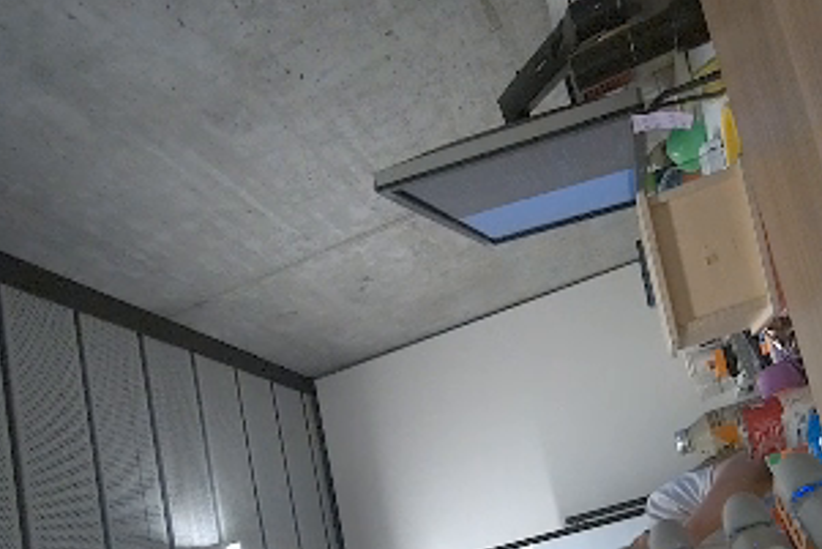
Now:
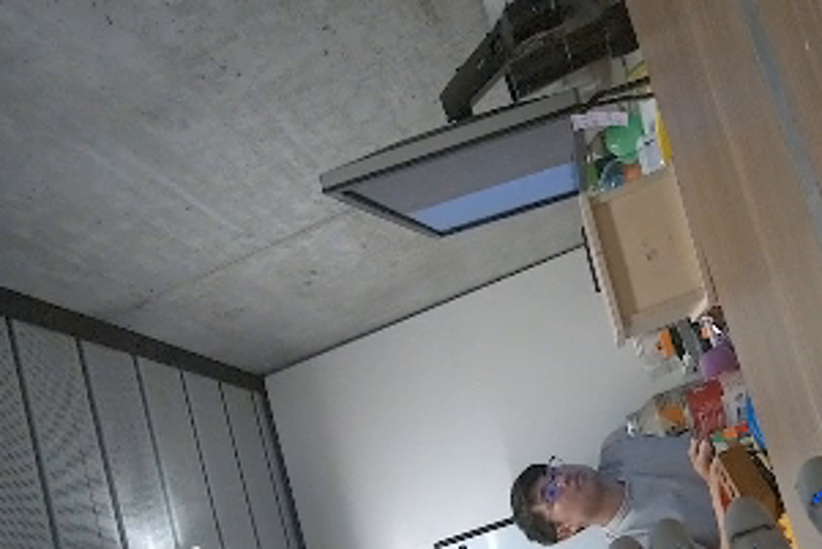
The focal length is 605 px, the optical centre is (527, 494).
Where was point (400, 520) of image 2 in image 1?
[438, 529]
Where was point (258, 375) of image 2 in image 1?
[309, 378]
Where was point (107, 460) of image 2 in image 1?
[160, 455]
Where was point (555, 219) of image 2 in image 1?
[610, 232]
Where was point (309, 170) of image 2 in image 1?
[367, 175]
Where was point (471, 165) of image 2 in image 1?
[525, 167]
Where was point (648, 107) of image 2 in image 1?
[715, 109]
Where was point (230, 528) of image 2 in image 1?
[273, 529]
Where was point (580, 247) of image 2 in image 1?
[634, 260]
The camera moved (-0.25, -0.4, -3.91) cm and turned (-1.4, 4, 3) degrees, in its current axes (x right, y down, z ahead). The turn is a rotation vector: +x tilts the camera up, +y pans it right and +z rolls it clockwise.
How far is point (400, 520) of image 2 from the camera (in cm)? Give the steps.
In image 1: (438, 529)
Lens distortion: small
Corrected for the turn = (438, 529) rotated by (1.4, -4, -3) degrees = (396, 520)
Shift in x = 396 - 400 = -4 px, too small to triangulate
Depth ~ 244.7 cm
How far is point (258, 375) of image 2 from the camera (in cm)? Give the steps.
In image 1: (309, 378)
Lens distortion: small, but non-square pixels can throw off triangulation
Depth ~ 257.4 cm
